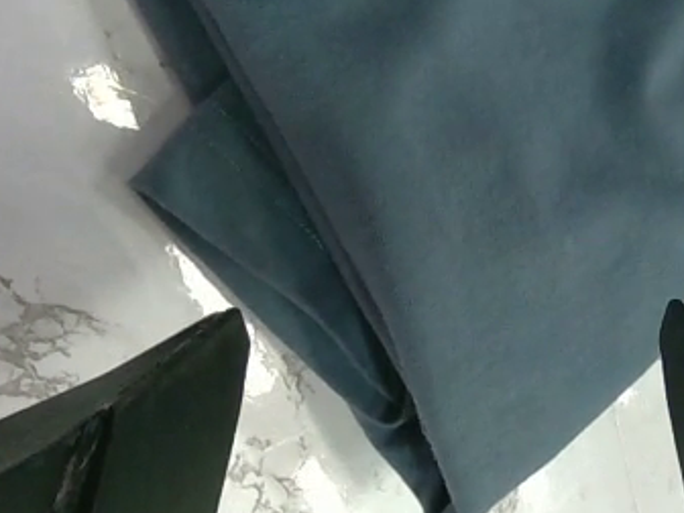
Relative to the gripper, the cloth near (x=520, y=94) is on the right.
